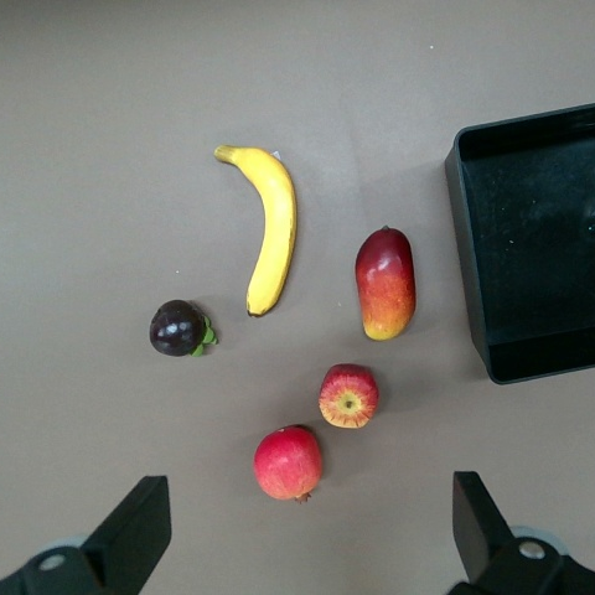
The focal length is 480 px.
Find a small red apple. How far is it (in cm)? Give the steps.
Pixel: (350, 393)
Edges: (343, 427), (355, 365)
Apparent size = sqrt((355 - 343)^2 + (427 - 365)^2) = 63 px
Actual size ≈ 6.8 cm
Distance = focal length * actual size / apparent size = 480 * 6.8 / 63 = 51.8 cm
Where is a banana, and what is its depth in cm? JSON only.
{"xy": [264, 172], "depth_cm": 51.2}
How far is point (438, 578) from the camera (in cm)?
61.4
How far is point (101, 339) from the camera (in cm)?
57.7
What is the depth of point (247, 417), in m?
0.59
